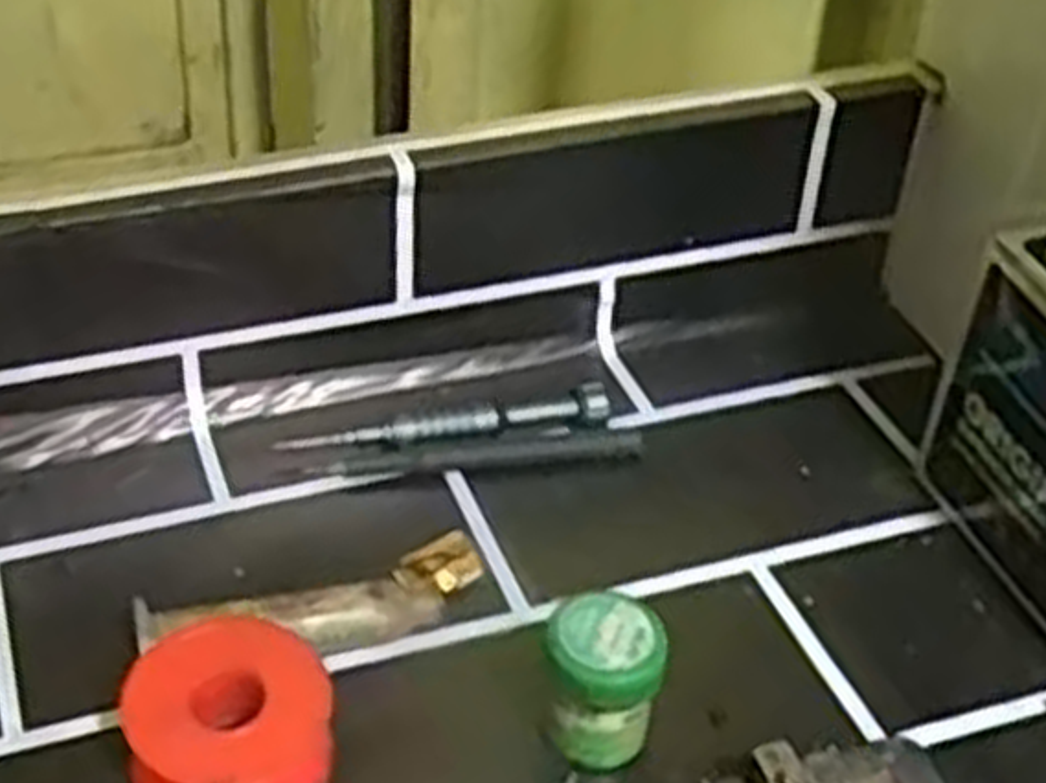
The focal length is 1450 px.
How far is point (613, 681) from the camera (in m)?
0.376
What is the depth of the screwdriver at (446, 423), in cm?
49.4
